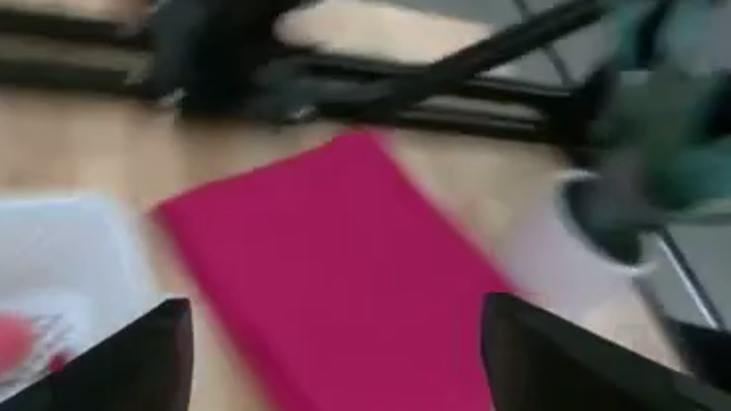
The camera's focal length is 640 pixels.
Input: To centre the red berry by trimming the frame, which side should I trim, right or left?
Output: Right
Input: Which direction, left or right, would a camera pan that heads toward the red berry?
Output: Left
